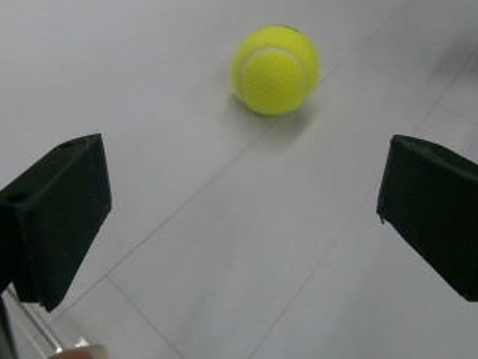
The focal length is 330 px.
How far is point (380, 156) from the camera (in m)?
0.26
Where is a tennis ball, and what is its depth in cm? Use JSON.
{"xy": [275, 60], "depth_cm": 22.2}
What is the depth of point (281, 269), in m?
0.20
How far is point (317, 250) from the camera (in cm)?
21.3
